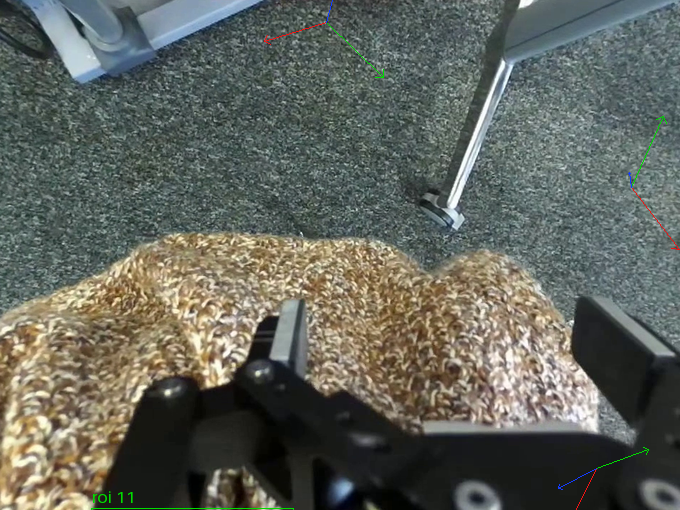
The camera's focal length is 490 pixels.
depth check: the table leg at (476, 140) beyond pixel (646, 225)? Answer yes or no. no
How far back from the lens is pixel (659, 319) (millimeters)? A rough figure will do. 1106 mm
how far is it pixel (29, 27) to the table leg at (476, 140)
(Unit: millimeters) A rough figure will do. 707 mm
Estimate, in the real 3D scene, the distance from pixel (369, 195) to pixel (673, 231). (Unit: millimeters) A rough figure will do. 694 mm
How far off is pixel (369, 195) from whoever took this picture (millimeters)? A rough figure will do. 918 mm
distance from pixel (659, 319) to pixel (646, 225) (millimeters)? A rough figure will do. 224 mm
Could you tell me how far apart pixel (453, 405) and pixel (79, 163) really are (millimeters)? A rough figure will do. 813 mm
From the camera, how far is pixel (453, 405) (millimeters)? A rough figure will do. 179 mm
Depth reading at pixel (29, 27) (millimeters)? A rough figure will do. 731 mm
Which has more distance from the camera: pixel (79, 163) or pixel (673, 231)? pixel (673, 231)
